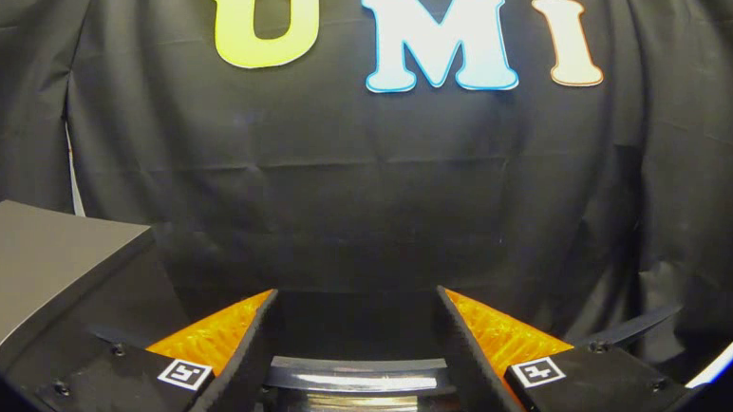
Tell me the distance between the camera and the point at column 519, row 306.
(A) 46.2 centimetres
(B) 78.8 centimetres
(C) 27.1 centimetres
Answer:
B
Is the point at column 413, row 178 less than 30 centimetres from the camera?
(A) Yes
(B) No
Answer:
B
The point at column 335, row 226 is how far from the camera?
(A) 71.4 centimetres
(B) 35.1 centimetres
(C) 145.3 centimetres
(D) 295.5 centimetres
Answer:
A
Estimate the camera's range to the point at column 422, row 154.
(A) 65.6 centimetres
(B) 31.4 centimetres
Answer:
A
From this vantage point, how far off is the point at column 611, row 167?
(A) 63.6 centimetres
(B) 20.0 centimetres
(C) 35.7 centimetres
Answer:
A
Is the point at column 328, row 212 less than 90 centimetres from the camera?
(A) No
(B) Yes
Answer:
B
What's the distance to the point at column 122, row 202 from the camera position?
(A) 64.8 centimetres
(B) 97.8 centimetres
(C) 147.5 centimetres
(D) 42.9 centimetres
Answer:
A
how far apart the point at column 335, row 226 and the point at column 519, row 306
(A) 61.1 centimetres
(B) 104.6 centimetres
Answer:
A
